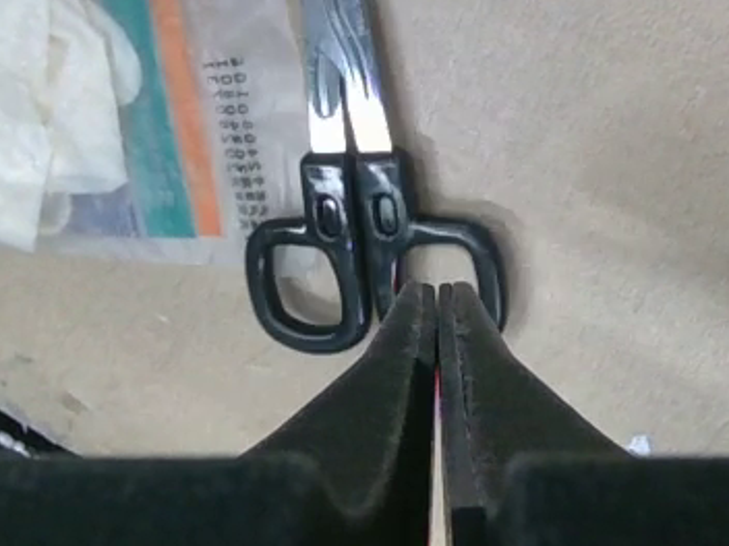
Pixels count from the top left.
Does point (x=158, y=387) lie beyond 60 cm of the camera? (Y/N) N
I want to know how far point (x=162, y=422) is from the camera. Point (x=162, y=422) is at a depth of 26.0 cm.
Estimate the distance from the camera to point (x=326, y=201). The depth at point (x=326, y=201) is 20.0 cm.
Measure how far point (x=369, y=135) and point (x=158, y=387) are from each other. The direct distance between point (x=369, y=135) and point (x=158, y=387) works out to 10.5 cm.
